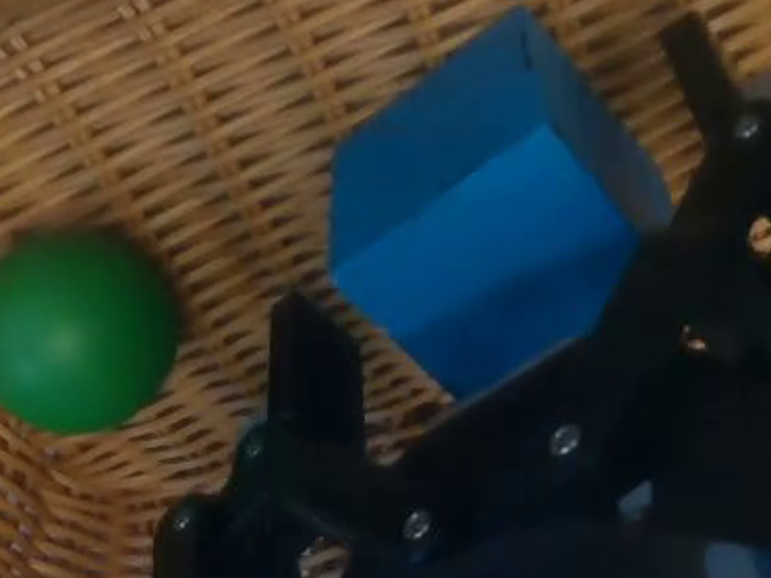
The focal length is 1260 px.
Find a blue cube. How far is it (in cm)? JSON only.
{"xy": [494, 201], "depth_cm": 21.1}
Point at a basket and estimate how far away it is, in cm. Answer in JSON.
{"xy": [144, 48], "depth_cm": 25.7}
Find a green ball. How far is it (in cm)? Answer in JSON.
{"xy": [75, 318], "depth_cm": 25.3}
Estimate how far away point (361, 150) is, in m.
0.254
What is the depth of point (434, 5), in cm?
25.0
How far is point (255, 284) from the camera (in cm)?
28.8
